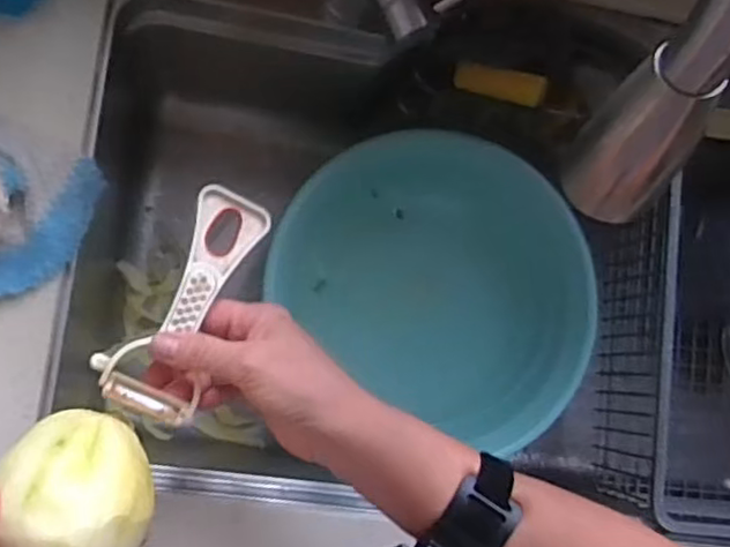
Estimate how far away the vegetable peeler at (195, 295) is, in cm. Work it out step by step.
Edges: (233, 192), (127, 417)
True size ≈ 15.1 cm
Size in the image = sqrt((233 - 127)^2 + (417 - 192)^2) = 249 px
Focal length ≈ 740 px
Depth = focal length * true size / size in the image = 740 * 15.1 / 249 = 44.9 cm
